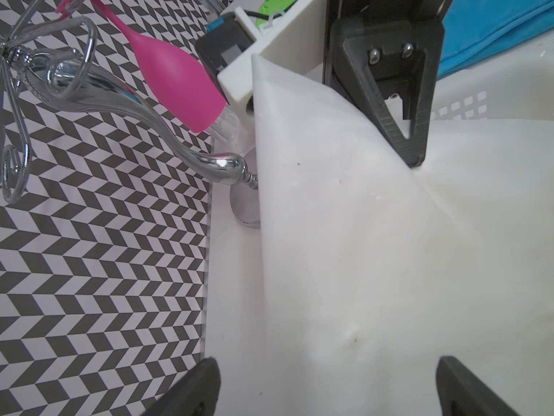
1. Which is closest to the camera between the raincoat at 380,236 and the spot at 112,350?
The raincoat at 380,236.
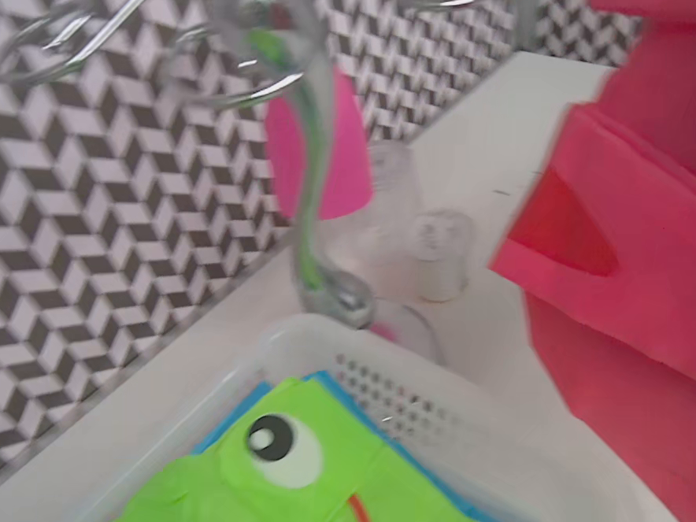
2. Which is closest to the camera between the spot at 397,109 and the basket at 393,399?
The basket at 393,399.
